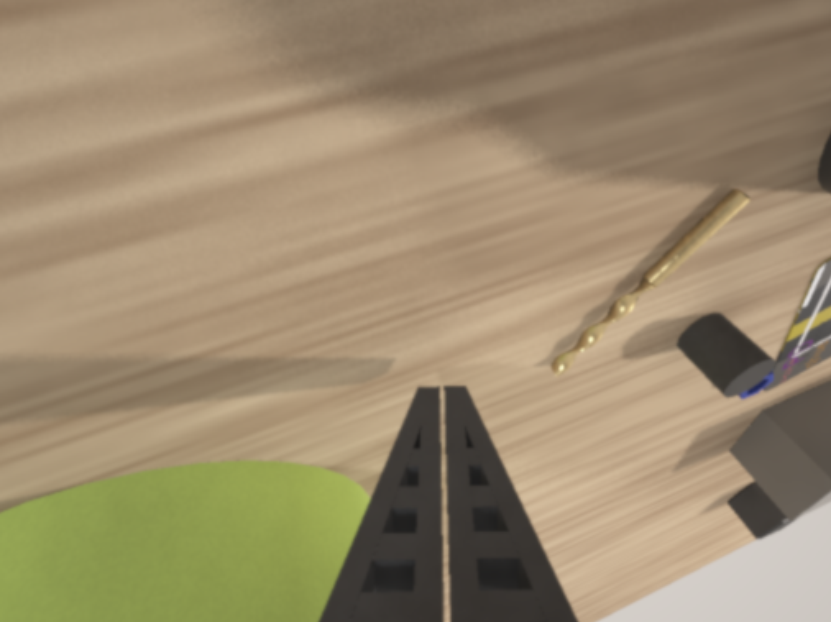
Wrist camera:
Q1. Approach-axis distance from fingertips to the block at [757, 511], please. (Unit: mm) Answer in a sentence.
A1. The block at [757, 511] lies ahead of the gripper tips, along the gripper axis, by 147 millimetres.

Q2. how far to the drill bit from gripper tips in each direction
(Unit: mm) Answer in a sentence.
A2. For the tool tip to get to the drill bit, move it 47 millimetres to the right, 19 millimetres up and 18 millimetres forward.

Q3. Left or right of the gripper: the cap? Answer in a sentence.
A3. To line up with the cap, the gripper must shift right.

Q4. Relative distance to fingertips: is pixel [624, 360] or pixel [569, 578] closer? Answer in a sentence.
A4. Looking at pixel [624, 360] and pixel [569, 578], the one closer to the robot's fingers is pixel [624, 360].

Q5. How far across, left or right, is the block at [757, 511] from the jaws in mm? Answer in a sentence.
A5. For the fingers to line up with the block at [757, 511], the hand should shift 224 millimetres to the right.

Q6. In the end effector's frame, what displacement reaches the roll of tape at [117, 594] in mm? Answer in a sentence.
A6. The displacement from the fingertips to the roll of tape in the end-effector frame is 51 millimetres to the left, 16 millimetres down and 27 millimetres back.

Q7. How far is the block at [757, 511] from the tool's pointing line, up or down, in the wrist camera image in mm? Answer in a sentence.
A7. In the gripper's own frame, the block at [757, 511]'s up/down displacement from the approach line is 224 millimetres down.

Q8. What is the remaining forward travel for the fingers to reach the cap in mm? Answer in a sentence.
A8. In the gripper's forward direction, the gap from the tips to the cap measures 27 millimetres.

